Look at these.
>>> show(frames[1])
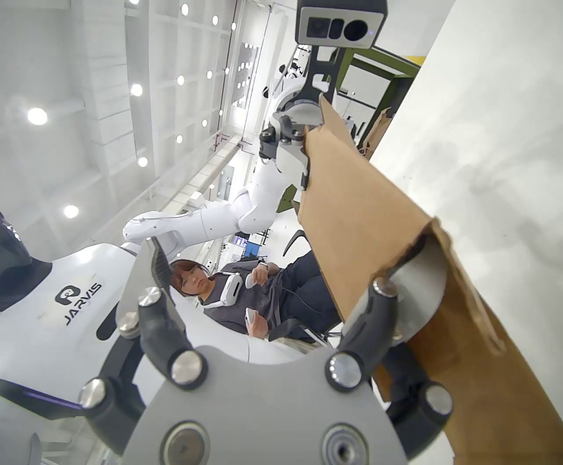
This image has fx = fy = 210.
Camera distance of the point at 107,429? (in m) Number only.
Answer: 0.05
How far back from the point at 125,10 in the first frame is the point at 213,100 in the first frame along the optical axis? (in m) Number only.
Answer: 3.20
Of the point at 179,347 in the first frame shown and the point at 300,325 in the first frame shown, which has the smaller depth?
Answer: point at 179,347 in the first frame shown
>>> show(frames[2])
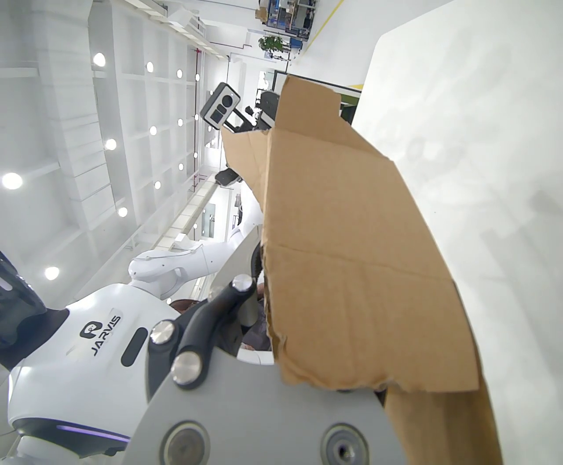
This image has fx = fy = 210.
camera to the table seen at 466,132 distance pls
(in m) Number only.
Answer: 0.25
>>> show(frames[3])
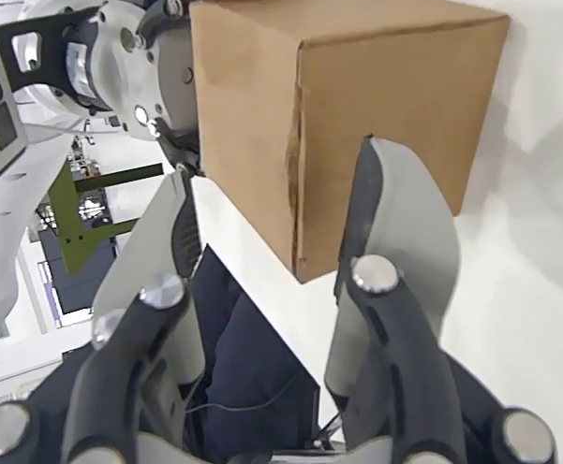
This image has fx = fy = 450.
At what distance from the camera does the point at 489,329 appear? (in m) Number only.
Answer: 0.19
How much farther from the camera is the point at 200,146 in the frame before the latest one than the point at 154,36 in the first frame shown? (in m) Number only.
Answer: 3.03
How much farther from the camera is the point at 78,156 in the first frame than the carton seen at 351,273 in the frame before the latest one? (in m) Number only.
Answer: 3.65
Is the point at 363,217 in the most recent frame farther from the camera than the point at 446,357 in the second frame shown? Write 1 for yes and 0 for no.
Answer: 1
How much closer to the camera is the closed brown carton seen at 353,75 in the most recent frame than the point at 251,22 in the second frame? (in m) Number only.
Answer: 4.49
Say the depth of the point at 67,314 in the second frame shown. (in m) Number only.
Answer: 0.37
